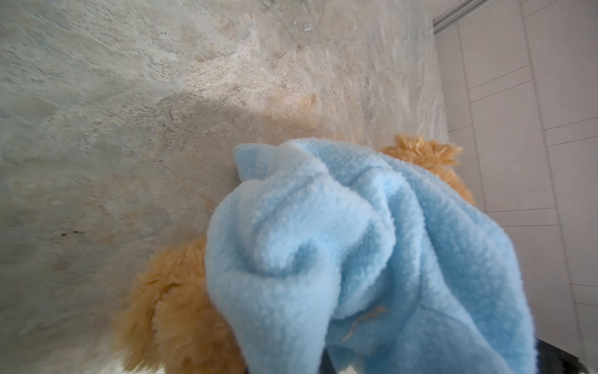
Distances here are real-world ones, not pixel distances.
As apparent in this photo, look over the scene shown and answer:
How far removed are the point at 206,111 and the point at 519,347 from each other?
21.0 cm

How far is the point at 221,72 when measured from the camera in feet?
0.610

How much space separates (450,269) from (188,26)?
23.2 centimetres

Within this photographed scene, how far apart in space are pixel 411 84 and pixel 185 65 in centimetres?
48.8

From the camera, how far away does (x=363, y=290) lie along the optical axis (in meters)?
0.070

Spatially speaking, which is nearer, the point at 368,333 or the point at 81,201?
the point at 368,333

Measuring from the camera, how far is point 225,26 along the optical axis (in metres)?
0.193

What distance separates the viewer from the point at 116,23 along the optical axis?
143 mm

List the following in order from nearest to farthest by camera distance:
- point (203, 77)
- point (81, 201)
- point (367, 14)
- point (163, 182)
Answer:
point (81, 201) < point (163, 182) < point (203, 77) < point (367, 14)

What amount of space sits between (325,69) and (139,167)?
247 millimetres

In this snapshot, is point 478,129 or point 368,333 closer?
point 368,333

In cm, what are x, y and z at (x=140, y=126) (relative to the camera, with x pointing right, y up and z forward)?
(-10.2, 4.7, 14.5)

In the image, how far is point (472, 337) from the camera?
2.51 inches

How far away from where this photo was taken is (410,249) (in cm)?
7.3

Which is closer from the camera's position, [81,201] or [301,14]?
[81,201]

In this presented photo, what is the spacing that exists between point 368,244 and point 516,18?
0.863 meters

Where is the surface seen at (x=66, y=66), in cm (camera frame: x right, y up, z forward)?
(-13.3, 7.5, 12.5)

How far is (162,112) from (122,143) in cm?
3.4

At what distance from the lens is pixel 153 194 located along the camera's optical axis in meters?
0.144

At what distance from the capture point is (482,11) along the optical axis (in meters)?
0.590

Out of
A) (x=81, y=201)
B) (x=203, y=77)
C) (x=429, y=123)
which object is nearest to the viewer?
(x=81, y=201)

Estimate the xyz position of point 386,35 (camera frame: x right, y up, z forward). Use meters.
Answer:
(0.194, 0.302, 0.412)

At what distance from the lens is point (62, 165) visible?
119 mm
